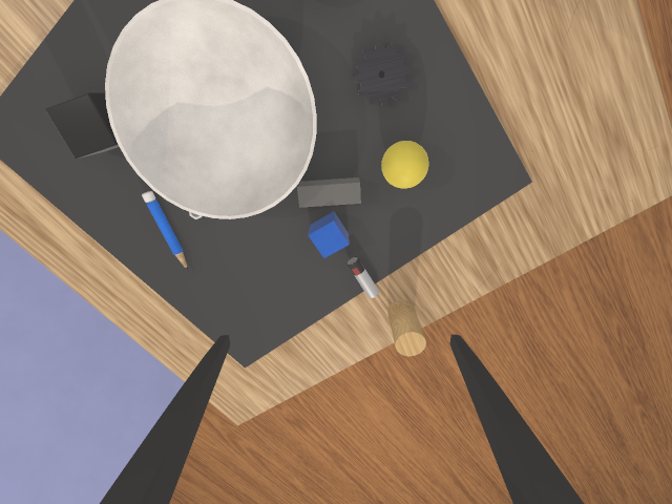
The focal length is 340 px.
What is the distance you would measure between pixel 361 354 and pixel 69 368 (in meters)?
0.462

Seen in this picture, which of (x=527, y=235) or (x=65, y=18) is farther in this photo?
(x=527, y=235)

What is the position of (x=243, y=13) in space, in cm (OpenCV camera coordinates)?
(-6.8, -17.4, 24.6)

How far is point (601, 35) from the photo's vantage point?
0.946ft

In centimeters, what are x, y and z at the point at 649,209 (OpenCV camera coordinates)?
(102.9, -14.0, 111.0)

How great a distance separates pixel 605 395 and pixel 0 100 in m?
2.024

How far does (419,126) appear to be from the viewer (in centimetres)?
31.8

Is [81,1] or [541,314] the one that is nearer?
[81,1]

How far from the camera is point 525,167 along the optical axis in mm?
336

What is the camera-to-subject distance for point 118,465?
1.685 feet

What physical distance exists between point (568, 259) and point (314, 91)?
123.1 cm

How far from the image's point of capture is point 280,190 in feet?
1.008

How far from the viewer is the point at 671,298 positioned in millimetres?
1255

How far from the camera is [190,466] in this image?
169.9 centimetres

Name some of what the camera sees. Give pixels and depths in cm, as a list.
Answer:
- bowl [211, 106]: 30.8 cm
- cube [329, 234]: 33.3 cm
- battery [362, 277]: 37.1 cm
- cylinder [406, 329]: 35.4 cm
- pen [164, 227]: 35.3 cm
- ball [404, 164]: 29.1 cm

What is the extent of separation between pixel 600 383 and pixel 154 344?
174.4 centimetres

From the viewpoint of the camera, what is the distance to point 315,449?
163.6 cm

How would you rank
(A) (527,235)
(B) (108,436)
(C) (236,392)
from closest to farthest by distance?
1. (A) (527,235)
2. (C) (236,392)
3. (B) (108,436)
